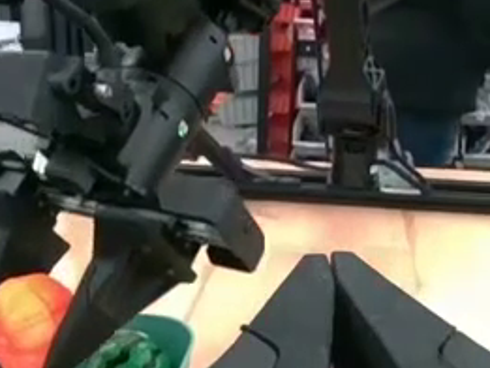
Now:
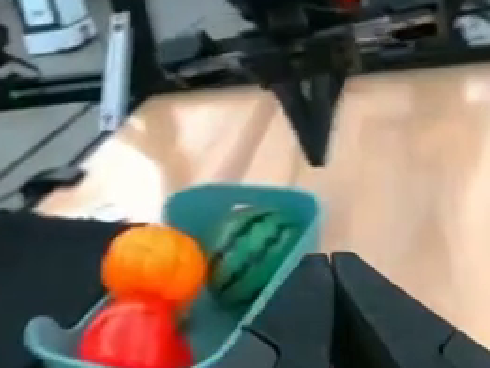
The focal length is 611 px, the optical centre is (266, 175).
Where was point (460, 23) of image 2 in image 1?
[375, 169]
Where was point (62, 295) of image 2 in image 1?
out of view
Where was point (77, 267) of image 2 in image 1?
out of view
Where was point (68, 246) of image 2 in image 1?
out of view
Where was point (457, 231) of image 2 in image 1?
out of view
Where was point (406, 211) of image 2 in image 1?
hidden
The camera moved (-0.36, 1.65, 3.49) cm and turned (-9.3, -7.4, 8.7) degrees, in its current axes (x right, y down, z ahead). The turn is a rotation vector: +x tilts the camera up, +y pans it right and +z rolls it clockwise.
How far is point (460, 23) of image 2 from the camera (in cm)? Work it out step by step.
Match in image 1: (375, 169)
Lens distortion: small
Corrected for the turn = (375, 169) rotated by (9.3, 7.4, -8.7) degrees = (451, 44)
Disparity in y = 44 - 23 = 21 px
Pixels from centre = 44 - 175 = -131 px
Depth = (focal length × move down - pixels from centre × move ahead) / disparity = (611 × 1.65 - (-131) × 3.49) / 21 = (1008.15 - (-457.19)) / 21 = 1465.34 / 21 = 69.8 cm
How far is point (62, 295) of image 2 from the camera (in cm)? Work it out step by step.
Match in image 1: out of view, so can't triangulate
Estimated depth ≈ 37.4 cm
